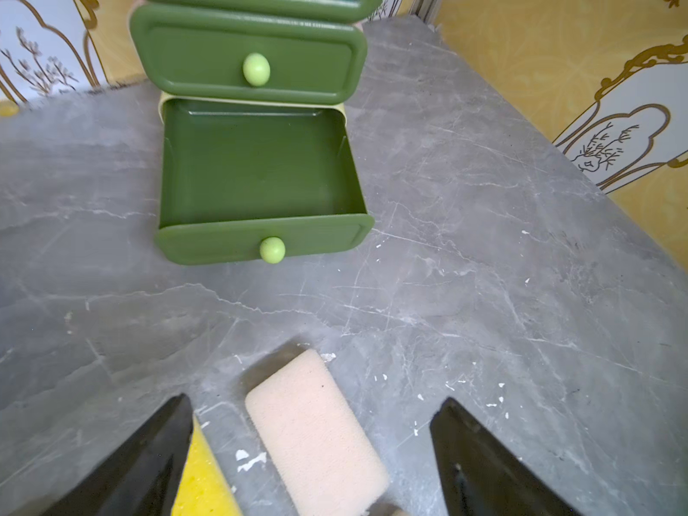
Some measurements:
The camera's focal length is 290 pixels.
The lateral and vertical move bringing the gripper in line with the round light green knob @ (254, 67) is four centimetres to the left and eleven centimetres up.
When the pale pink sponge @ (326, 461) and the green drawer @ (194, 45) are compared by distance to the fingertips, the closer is the pale pink sponge.
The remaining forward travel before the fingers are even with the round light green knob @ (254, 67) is twenty-two centimetres.
